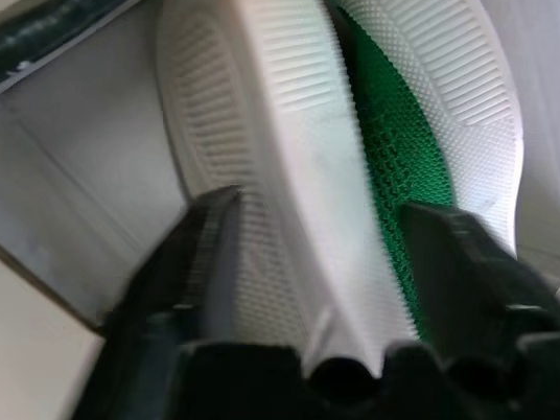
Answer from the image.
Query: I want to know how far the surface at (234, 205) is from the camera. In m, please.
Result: It's about 0.098 m away.
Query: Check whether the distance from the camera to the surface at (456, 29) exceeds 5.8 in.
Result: No
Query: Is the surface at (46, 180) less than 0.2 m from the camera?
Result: Yes
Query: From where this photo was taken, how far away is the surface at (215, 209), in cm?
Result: Its depth is about 9.3 cm.
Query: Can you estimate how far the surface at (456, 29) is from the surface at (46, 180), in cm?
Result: Somewhere around 10.8 cm.
